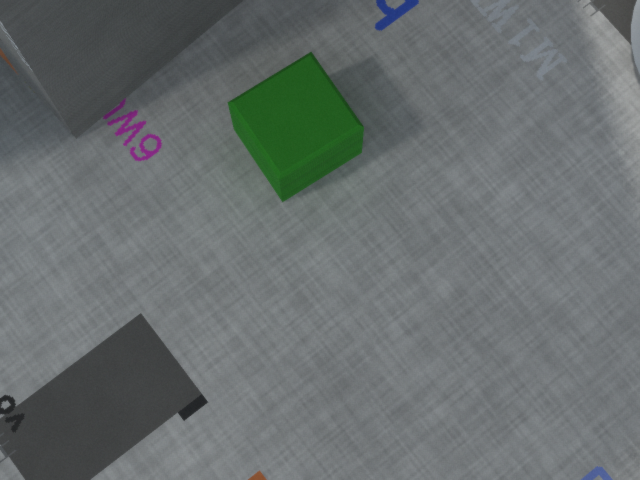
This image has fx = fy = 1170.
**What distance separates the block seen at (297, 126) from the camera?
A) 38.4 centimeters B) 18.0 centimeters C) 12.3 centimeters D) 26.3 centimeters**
A

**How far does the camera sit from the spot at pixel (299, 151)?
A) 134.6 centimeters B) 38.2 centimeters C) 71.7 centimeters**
B

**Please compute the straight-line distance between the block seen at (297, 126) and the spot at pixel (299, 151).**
0.9 centimeters.

